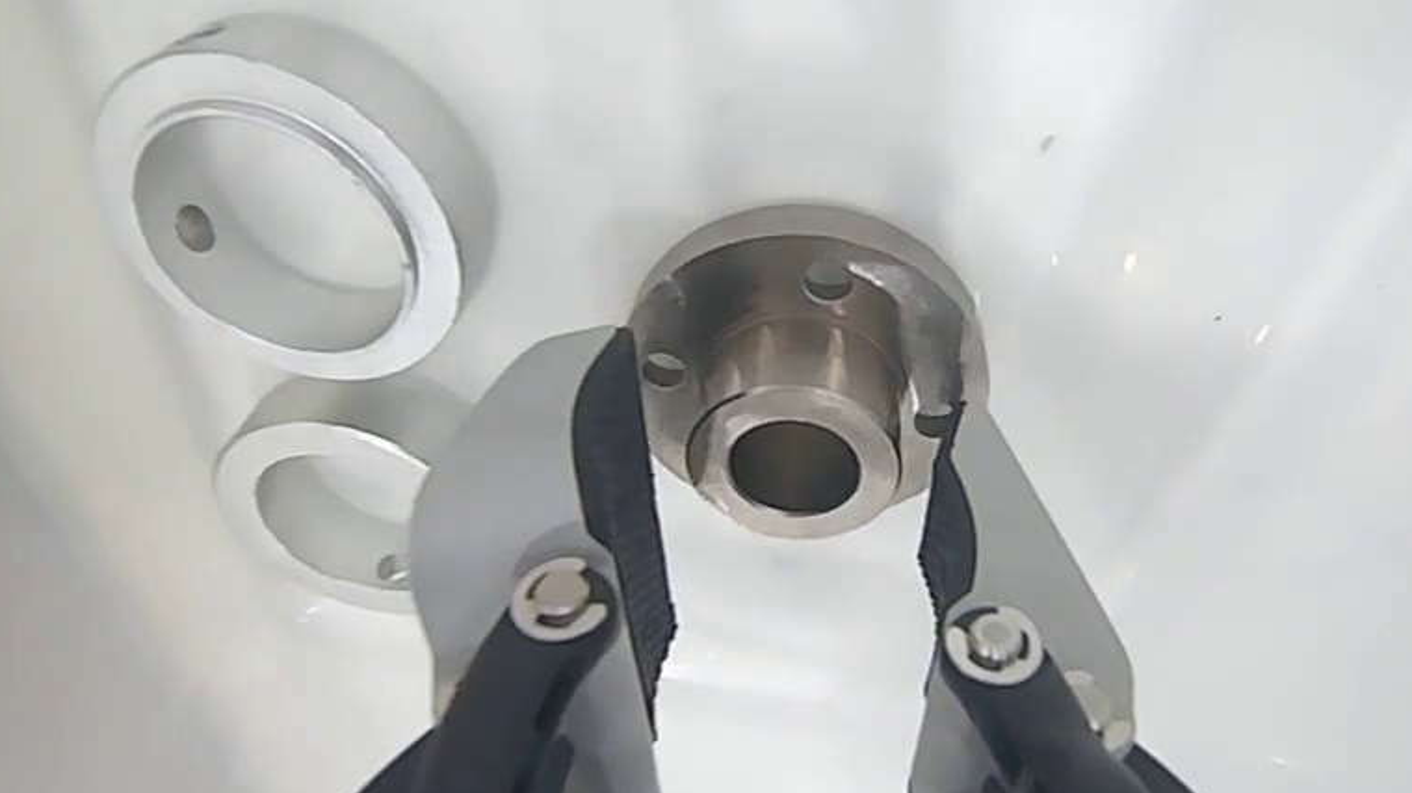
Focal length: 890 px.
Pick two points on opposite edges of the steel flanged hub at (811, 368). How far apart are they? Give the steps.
Real size ≈ 5.0 cm
Endpoints: (787, 207), (836, 536)
Size in pixels = √((836 − 787)² + (536 − 207)²) = 333 px
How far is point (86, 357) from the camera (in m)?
0.15
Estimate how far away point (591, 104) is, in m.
0.12
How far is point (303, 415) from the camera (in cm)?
13.9
